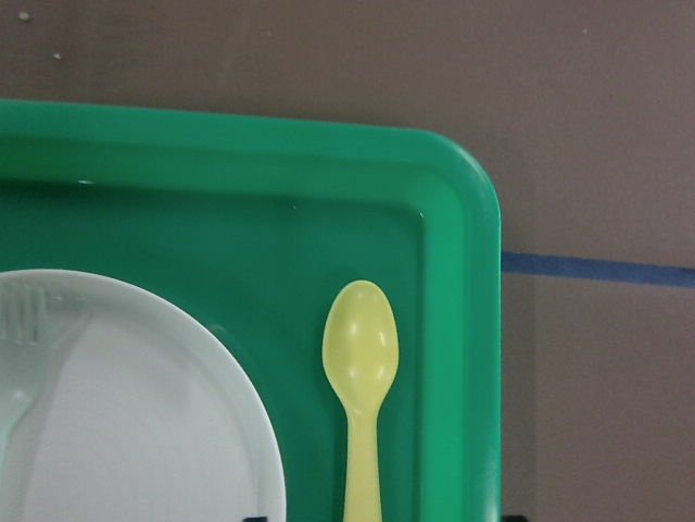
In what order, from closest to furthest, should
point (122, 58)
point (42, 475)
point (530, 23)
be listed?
point (42, 475), point (122, 58), point (530, 23)

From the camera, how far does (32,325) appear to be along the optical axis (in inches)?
8.02

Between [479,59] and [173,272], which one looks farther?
[479,59]

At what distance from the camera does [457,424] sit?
0.679ft

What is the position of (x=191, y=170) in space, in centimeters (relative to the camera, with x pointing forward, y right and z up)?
(21.4, -6.6, 3.9)

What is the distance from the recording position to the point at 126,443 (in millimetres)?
208

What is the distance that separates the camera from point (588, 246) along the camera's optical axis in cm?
24.6

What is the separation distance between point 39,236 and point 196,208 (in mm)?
68

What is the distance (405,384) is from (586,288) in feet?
0.33

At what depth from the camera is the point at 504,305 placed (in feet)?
0.78

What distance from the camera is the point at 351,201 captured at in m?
0.23

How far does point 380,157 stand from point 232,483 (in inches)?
5.82

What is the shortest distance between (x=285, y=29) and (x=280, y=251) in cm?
10.7

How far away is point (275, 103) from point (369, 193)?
62mm

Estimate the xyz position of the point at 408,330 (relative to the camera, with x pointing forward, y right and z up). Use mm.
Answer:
(231, 28, -31)

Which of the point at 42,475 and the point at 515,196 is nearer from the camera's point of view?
the point at 42,475

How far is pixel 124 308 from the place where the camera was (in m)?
0.21

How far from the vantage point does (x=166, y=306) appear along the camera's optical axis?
0.20m

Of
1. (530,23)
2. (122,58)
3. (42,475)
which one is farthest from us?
(530,23)

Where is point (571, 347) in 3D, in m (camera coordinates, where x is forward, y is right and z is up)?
(0.241, 0.107, -0.040)

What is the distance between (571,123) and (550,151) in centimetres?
1.9

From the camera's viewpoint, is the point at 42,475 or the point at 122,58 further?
the point at 122,58

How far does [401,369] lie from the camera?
229 mm
